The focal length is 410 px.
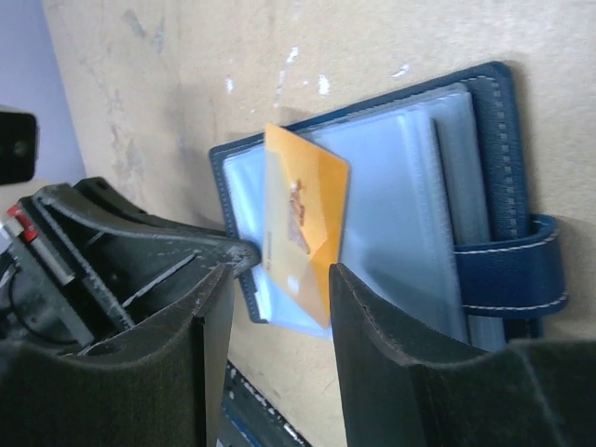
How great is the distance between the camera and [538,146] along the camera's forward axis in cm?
10.8

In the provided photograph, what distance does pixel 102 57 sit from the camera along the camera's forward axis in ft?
1.159

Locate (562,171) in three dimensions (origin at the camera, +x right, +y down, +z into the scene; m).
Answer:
(0.068, -0.013, 0.106)

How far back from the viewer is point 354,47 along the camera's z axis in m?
0.144

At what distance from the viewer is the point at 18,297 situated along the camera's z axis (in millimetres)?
224

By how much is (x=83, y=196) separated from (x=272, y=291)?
124mm

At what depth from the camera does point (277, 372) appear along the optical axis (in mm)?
272

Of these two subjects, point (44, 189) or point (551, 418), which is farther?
point (44, 189)

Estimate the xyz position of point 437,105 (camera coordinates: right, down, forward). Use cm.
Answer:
(3.8, -3.2, 11.2)

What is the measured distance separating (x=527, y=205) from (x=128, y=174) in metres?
0.370

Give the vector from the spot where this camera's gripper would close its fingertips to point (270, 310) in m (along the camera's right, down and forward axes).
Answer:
(-0.009, 0.030, 0.072)

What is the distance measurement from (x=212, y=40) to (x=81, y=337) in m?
0.170

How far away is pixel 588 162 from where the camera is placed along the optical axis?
101 millimetres

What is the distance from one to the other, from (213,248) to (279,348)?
0.090m

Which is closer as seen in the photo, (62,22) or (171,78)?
(171,78)

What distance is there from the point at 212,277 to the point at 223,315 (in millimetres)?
12

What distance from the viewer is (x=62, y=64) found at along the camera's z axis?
1.551 ft

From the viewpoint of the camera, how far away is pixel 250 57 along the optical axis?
19.1 centimetres

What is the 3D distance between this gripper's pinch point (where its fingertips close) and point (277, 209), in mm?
42

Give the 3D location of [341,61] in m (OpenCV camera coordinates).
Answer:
(0.016, -0.060, 0.151)

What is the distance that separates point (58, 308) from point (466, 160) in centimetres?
20.5

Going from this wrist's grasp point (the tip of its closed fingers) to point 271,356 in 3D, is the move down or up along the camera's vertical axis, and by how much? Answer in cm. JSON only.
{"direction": "down", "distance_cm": 7.3}

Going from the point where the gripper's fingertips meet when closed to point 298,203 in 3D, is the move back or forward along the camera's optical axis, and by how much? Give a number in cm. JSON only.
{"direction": "forward", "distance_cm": 2.0}

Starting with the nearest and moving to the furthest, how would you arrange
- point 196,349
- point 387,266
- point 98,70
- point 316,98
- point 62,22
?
1. point 196,349
2. point 387,266
3. point 316,98
4. point 98,70
5. point 62,22

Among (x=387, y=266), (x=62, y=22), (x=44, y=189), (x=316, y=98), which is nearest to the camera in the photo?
(x=387, y=266)

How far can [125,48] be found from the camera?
0.307m

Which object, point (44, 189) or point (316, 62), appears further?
point (44, 189)
